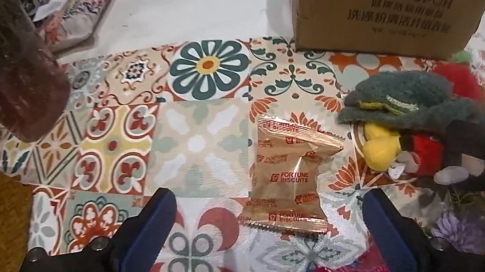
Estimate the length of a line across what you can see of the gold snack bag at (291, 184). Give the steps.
True size ≈ 7.9 cm
Opposite edges: (283, 229), (302, 125)
Size in pixels = √((302 - 283)² + (229 - 125)²) = 106 px
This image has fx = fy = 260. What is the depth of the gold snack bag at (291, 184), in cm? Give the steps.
Depth = focal length · true size / size in pixels = 260 · 7.9 / 106 = 19.4 cm
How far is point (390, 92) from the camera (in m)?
0.20
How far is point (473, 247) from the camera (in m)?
0.12
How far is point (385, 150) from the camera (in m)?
0.18
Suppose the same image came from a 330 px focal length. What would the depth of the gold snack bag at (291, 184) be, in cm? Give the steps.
Depth = focal length · true size / size in pixels = 330 · 7.9 / 106 = 24.6 cm
